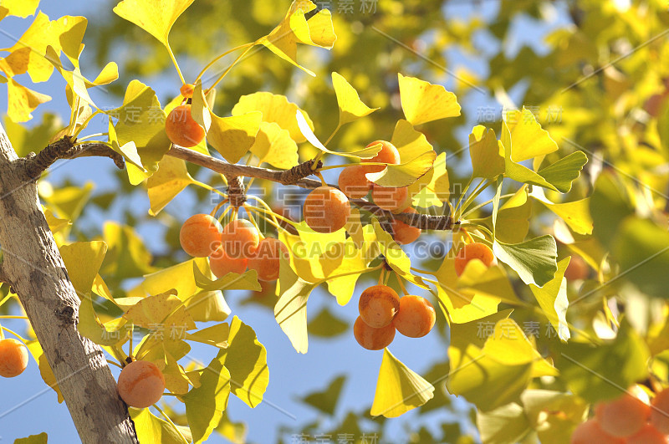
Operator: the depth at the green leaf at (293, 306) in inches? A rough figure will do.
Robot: ~17 inches
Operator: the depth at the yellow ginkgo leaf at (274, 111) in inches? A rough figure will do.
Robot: ~20 inches
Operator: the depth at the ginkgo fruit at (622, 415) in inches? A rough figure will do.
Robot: ~13 inches
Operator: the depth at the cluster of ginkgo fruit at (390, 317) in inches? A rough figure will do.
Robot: ~17 inches
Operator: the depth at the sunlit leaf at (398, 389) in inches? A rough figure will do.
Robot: ~18 inches
